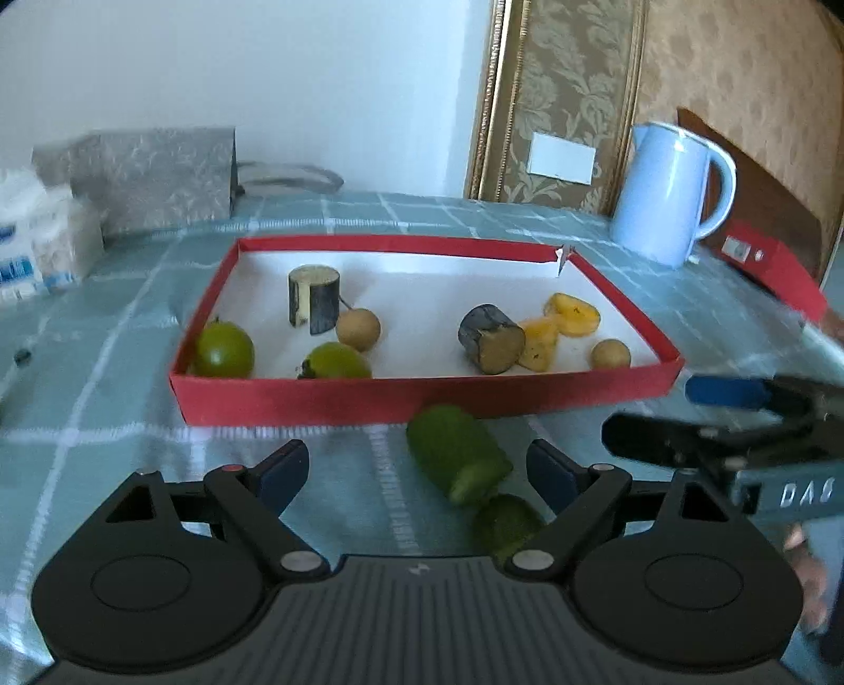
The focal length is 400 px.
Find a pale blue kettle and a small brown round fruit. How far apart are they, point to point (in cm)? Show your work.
Pale blue kettle: pixel (660, 203), depth ≈ 52.1 cm
Small brown round fruit: pixel (358, 326), depth ≈ 23.5 cm
Offset across the image ≈ 48.3 cm
Depth offset = 52.1 - 23.5 = 28.6 cm
Straight-line distance = sqrt(offset across the image^2 + depth offset^2) = sqrt(48.3^2 + 28.6^2) = 56.1 cm
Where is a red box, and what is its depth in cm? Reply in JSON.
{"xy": [206, 400], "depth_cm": 16.8}
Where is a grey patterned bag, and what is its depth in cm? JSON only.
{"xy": [162, 177], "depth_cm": 36.4}
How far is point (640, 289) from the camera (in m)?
0.429
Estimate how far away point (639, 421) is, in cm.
13.5
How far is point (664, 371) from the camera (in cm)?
22.9
